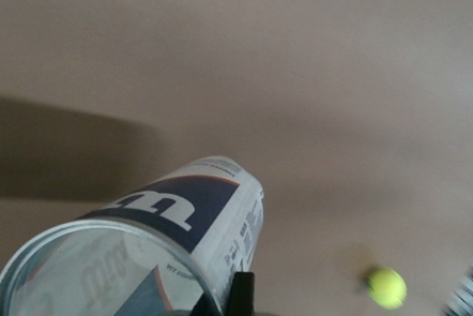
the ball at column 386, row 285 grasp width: 2.5 in
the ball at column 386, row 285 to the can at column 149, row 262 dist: 25.1 in
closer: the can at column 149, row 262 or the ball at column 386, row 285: the can
